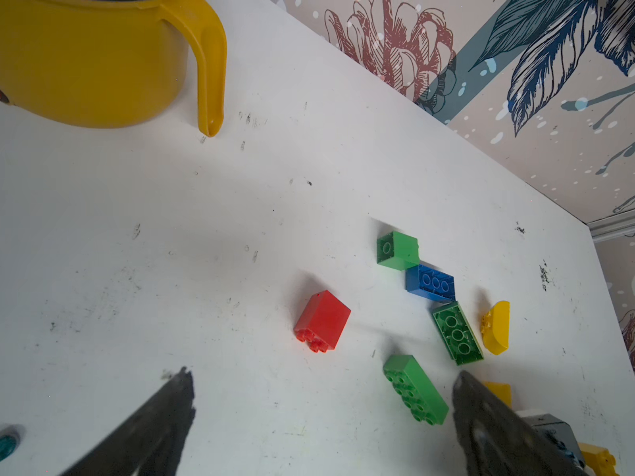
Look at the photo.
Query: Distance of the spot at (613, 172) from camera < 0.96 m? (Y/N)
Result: Y
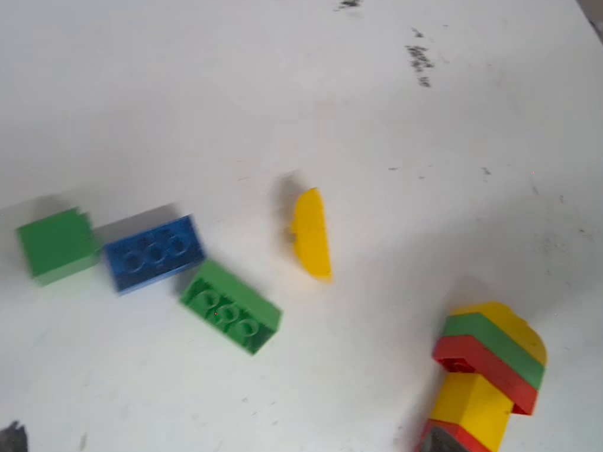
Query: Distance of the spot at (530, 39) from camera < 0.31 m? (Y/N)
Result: N
